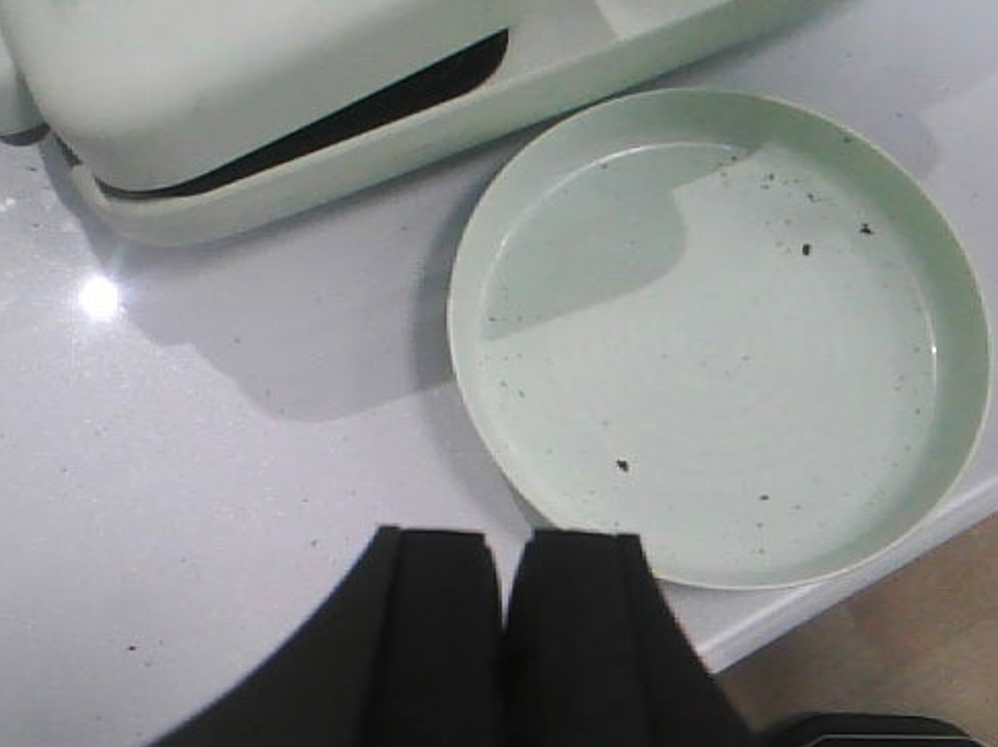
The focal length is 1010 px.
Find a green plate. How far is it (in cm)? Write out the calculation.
Location: (715, 338)
Endpoints: (476, 210), (966, 464)
Span in pixels = √((966 − 476)² + (464 − 210)²) = 552 px
Real span ≈ 18.7 cm
Depth = focal length × real span / span in pixels = 1010 × 18.7 / 552 = 34.2 cm
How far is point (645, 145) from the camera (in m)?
0.392
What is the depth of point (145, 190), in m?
0.296
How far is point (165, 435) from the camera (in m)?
0.346
